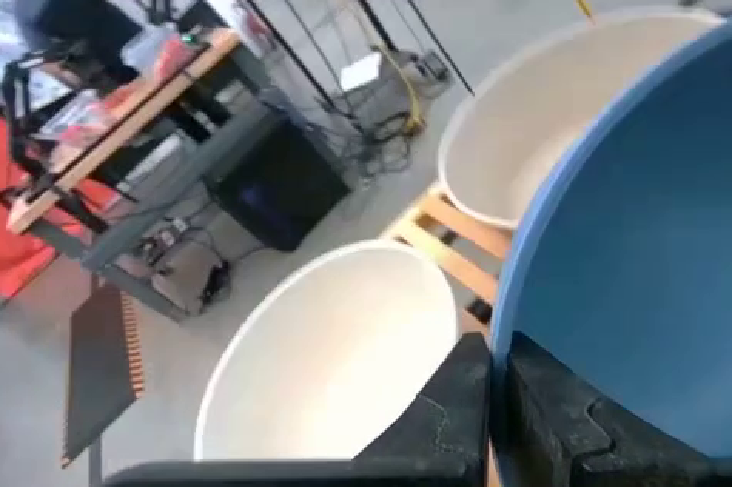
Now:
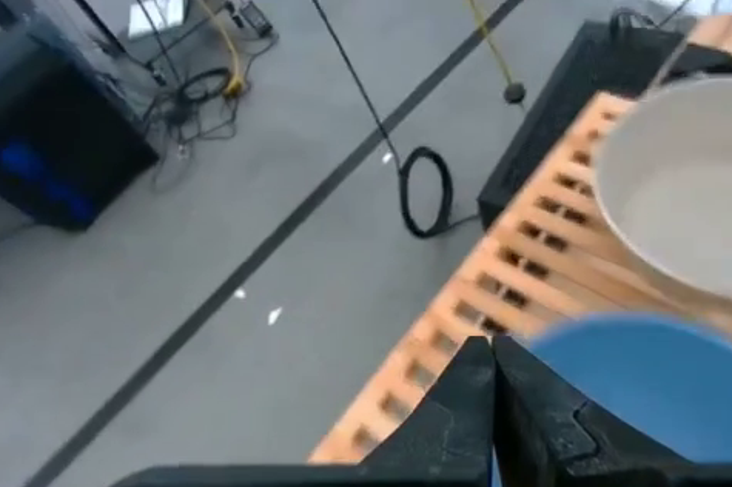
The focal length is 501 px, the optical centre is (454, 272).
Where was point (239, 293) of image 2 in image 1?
hidden
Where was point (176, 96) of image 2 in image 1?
[367, 138]
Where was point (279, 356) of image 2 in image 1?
hidden
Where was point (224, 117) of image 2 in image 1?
[401, 153]
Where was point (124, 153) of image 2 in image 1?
[325, 189]
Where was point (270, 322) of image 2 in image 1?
hidden
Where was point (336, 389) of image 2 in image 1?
hidden
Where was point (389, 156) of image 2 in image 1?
hidden
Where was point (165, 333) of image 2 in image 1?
hidden
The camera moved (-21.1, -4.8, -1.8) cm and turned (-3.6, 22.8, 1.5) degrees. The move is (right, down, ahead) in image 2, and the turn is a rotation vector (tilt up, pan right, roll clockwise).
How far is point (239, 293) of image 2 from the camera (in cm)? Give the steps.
Match in image 1: hidden, so can't triangulate
Estimated depth ≈ 168.4 cm
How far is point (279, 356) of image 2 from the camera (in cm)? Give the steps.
Match in image 1: hidden, so can't triangulate
Estimated depth ≈ 152.5 cm
